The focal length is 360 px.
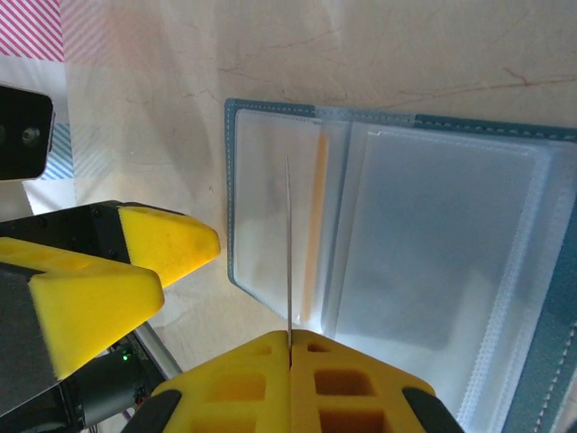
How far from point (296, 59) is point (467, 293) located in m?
0.12

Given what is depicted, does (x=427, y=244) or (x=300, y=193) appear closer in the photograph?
(x=427, y=244)

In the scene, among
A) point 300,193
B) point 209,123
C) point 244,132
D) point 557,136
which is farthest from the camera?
point 209,123

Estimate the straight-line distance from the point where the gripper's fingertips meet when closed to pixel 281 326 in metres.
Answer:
0.10

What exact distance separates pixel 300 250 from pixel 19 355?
10.5 centimetres

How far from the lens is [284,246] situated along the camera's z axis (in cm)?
16.3

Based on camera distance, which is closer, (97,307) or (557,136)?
(557,136)

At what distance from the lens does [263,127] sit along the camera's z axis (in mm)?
161

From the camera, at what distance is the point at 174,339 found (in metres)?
0.31

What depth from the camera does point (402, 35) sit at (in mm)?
118

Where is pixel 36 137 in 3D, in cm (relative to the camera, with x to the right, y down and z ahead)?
(-12.0, -3.9, 17.0)

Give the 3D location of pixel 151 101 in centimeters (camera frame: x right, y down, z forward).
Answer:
(-10.3, -9.0, 27.3)

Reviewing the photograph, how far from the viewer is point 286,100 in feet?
0.54

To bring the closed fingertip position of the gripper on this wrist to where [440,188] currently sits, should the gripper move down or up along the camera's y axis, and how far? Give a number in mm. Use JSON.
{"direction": "up", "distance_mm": 44}

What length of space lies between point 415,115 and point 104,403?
38.4 cm

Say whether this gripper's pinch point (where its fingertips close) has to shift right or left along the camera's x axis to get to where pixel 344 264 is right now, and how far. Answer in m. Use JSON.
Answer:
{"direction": "right", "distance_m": 0.022}

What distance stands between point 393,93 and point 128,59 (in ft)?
0.85

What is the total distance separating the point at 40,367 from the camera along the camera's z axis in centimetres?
10.9

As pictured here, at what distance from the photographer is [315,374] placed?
0.07 meters

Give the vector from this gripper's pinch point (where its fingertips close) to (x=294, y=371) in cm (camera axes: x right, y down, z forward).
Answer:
(0.0, -0.5, -2.4)

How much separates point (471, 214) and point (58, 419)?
37.8 centimetres

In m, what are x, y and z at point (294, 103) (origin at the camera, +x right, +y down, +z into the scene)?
(0.004, -0.048, 0.147)

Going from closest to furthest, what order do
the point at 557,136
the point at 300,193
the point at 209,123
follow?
the point at 557,136 → the point at 300,193 → the point at 209,123

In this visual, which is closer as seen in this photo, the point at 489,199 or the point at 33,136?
the point at 489,199

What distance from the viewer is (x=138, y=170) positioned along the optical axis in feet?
1.03

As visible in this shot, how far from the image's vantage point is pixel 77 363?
11.1cm

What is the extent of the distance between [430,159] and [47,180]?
1.990 ft
